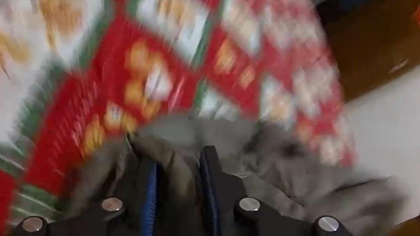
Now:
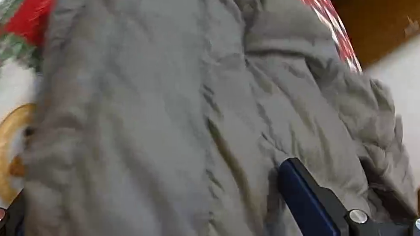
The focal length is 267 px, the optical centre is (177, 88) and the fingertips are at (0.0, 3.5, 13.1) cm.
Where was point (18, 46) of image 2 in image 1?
[40, 199]
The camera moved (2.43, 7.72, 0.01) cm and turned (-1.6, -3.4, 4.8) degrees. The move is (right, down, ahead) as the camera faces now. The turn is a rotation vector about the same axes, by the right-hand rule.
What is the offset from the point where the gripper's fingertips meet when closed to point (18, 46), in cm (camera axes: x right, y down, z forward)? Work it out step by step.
Same point in image 1: (40, 199)
Lens distortion: too large to triangulate
Estimated depth ≈ 11.6 cm
Right of the camera ≈ -8.0 cm
Down from the camera ≈ -2.2 cm
From the fingertips = (right, down, depth) - fingertips = (-8.0, -2.2, 11.6) - (0.0, 3.5, 13.1) = (-8.0, -5.7, -1.5) cm
Is that point where the fingertips would close? no
